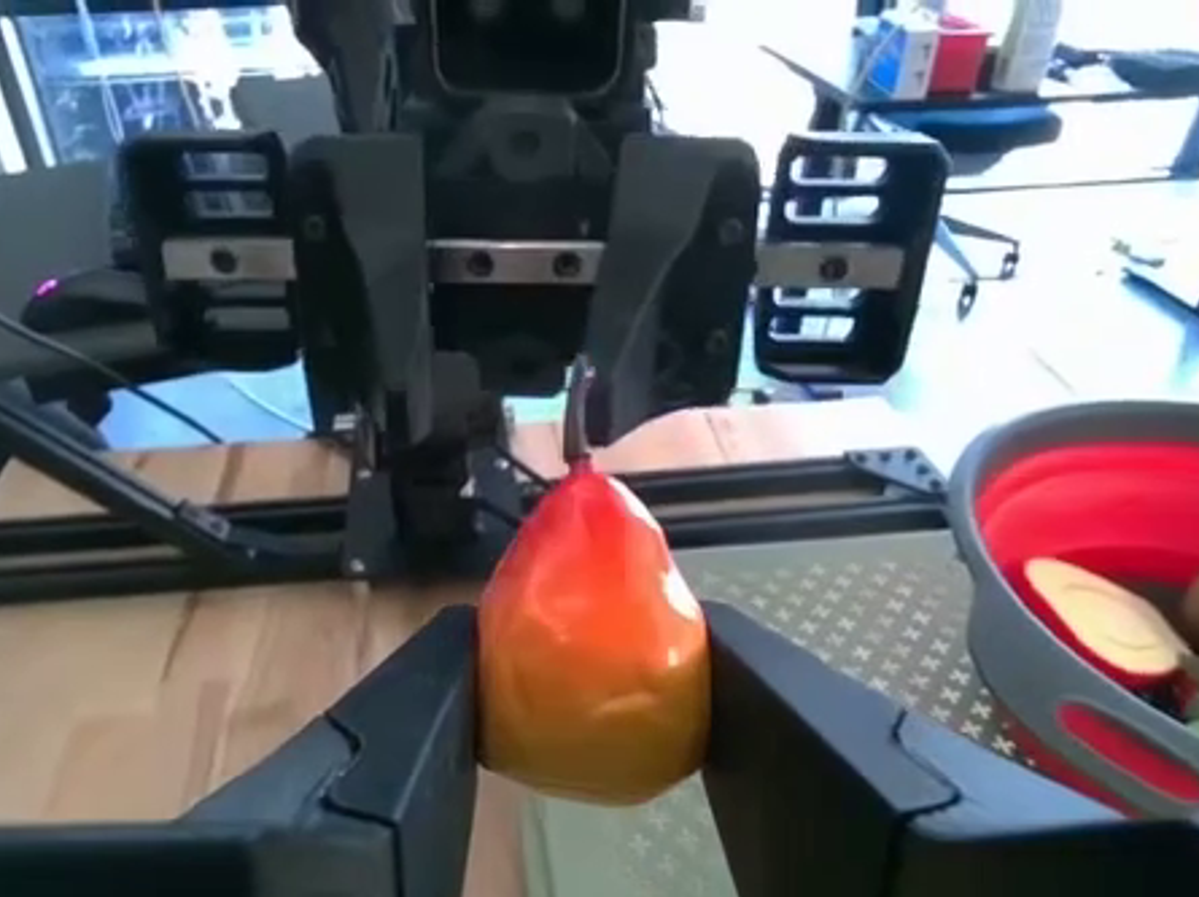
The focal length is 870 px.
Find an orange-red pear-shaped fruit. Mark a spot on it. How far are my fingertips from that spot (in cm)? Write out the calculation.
Where the fingertips would meet: at (597, 632), depth ~ 10.9 cm
Orange-red pear-shaped fruit: at (594, 655), depth ~ 8.8 cm
Ahead = object depth - fingertip depth = 8.8 - 10.9 = -2.1 cm
Right of the fingertips ~ -0.2 cm
Down from the fingertips ~ -0.1 cm
Distance = sqrt(ahead**2 + right**2 + down**2) = sqrt((-2.1)**2 + (-0.2)**2 + (-0.1)**2) = 2.1 cm
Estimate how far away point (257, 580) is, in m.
0.60
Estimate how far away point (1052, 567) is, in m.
0.32
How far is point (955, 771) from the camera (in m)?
0.06
